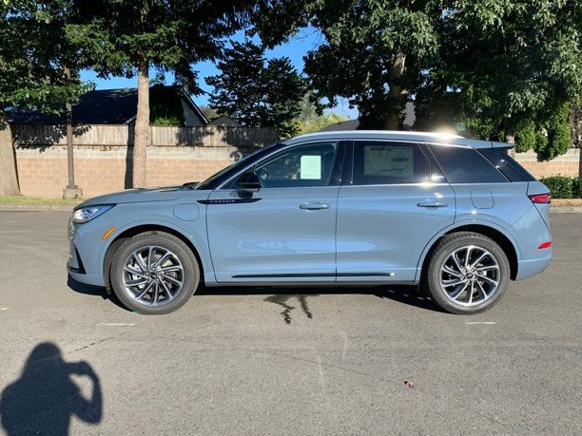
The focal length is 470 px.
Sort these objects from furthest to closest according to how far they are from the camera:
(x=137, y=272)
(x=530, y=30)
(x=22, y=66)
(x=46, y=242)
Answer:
(x=22, y=66) > (x=530, y=30) > (x=46, y=242) > (x=137, y=272)

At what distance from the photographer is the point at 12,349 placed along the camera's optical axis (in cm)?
384

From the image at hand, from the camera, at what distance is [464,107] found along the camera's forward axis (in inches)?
564

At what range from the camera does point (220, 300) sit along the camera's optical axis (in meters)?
5.12

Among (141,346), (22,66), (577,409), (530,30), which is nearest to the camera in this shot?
(577,409)

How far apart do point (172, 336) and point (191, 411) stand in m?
1.28

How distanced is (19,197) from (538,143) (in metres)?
19.3

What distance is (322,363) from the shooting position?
3.59m

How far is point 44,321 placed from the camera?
451 cm

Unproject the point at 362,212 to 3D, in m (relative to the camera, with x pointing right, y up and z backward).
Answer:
(0.69, 0.06, -4.53)

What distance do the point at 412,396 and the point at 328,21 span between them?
11.7m

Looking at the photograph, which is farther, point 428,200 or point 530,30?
point 530,30

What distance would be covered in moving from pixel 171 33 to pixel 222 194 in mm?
12611

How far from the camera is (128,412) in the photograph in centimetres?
292

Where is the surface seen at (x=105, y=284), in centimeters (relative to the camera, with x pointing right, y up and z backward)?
(-184, -66, -467)

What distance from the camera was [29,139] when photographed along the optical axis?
58.9 ft

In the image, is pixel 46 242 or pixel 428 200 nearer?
pixel 428 200

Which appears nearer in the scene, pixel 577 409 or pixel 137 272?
pixel 577 409

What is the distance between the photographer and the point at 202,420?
2827 mm

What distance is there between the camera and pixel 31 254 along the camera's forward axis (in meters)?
7.52

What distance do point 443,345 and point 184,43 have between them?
632 inches

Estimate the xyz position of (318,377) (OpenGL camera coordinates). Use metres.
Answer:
(0.19, -1.14, -3.36)

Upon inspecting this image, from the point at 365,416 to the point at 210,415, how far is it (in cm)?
95
